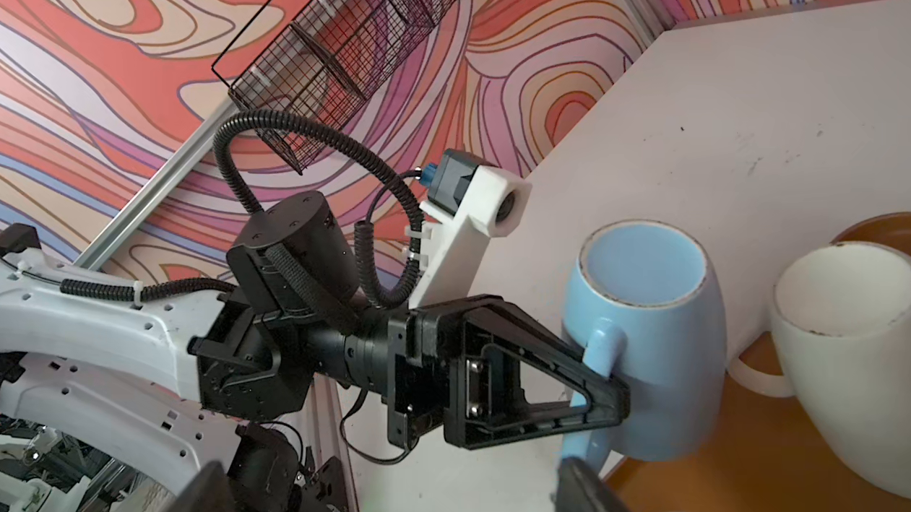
What's the straight-line gap from fingertip to the light blue mug at (645, 310)? In centimeters, please. Number only.
=> 17.2
For alignment with the small white mug at (900, 376), is a left correction of the hand required?
=> no
